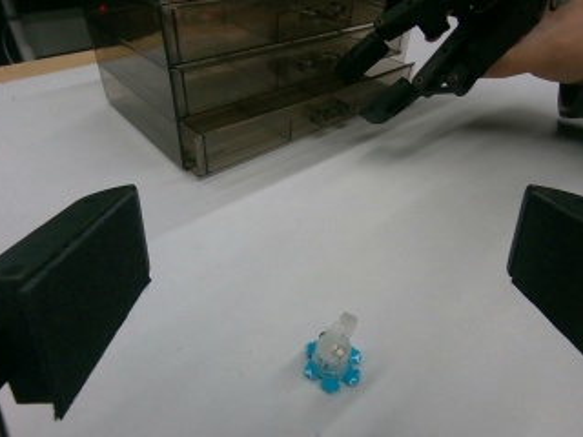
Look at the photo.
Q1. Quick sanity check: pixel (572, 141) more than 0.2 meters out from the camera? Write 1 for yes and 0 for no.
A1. 1

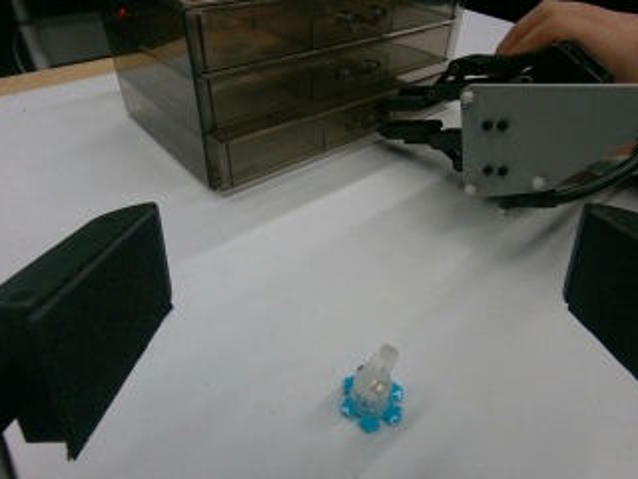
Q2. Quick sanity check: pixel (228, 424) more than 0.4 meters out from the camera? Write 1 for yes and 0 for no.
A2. 0

